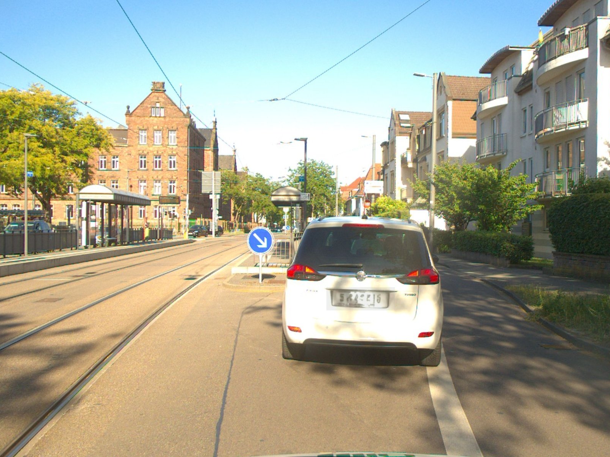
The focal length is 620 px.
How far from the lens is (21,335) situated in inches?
350

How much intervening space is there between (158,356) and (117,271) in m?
14.3

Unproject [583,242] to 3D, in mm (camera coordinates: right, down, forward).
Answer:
(7855, 383, 17029)

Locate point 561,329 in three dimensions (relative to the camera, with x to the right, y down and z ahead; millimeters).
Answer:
(4017, 1507, 9494)

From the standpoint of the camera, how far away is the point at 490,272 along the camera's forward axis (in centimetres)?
2108

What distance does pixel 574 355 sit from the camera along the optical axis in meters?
7.70

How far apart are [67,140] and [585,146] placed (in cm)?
4658

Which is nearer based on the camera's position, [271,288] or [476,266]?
[271,288]

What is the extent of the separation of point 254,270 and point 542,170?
60.3ft

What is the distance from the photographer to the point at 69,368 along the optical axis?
6.78 meters

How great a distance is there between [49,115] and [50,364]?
5460cm

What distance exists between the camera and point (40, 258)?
22.1m

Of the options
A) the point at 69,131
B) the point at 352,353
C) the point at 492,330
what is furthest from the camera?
the point at 69,131

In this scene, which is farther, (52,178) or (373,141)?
(373,141)

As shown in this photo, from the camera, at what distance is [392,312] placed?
6.36 m

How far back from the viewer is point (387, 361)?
7.00 metres

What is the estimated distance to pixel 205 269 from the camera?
21.5m

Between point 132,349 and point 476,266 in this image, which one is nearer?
point 132,349

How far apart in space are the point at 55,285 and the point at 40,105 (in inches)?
1640

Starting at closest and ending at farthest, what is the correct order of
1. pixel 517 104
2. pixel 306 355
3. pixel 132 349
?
pixel 306 355 → pixel 132 349 → pixel 517 104

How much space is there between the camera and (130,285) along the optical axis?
15932 millimetres

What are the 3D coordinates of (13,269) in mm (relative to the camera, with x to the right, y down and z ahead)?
(-8628, 1166, 18650)

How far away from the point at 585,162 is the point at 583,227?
9.89 m
